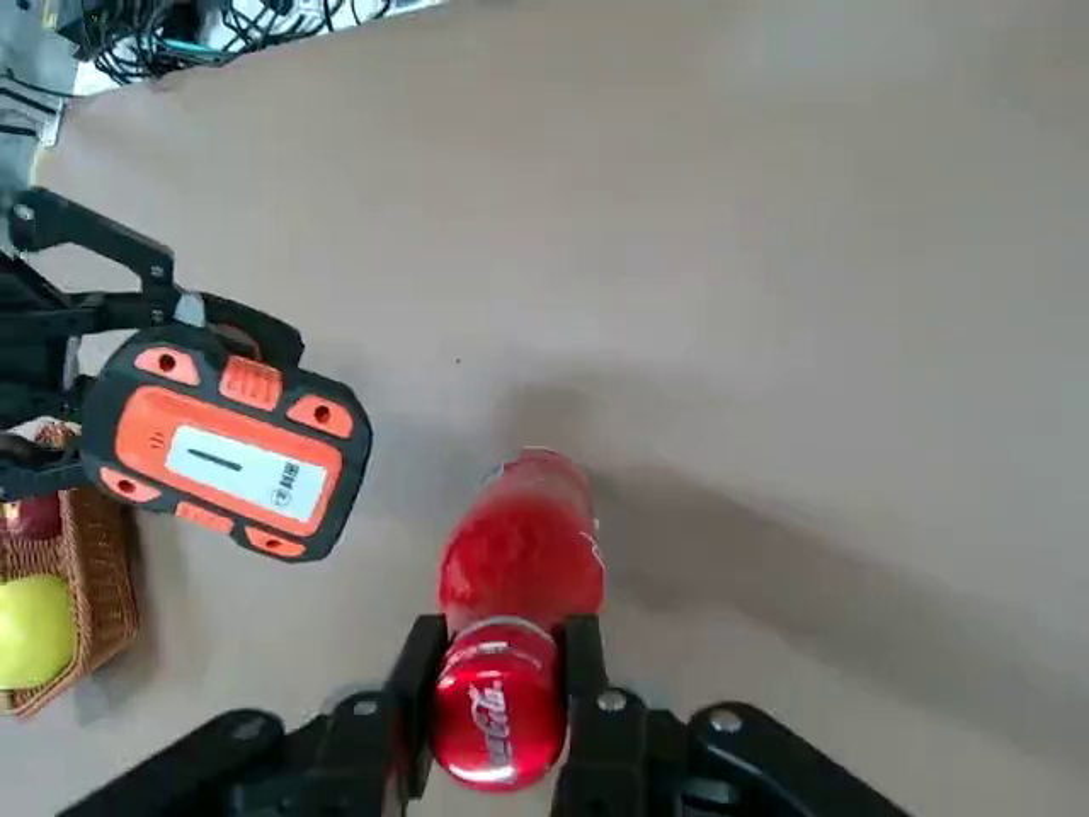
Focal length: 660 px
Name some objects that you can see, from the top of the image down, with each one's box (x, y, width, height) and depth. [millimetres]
- brown wicker basket: [0, 424, 138, 293], 667 mm
- dark red fruit: [0, 494, 61, 46], 685 mm
- yellow-green apple: [0, 574, 77, 115], 632 mm

